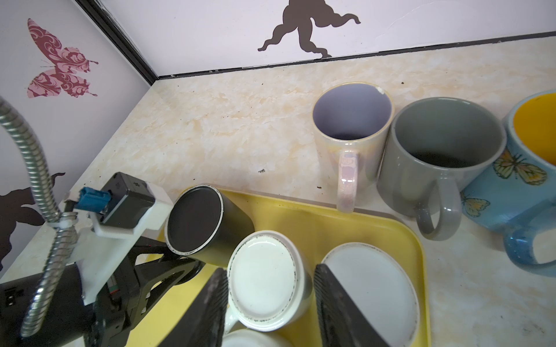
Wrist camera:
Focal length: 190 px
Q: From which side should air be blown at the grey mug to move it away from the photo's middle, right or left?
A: left
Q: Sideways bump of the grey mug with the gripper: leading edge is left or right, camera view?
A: right
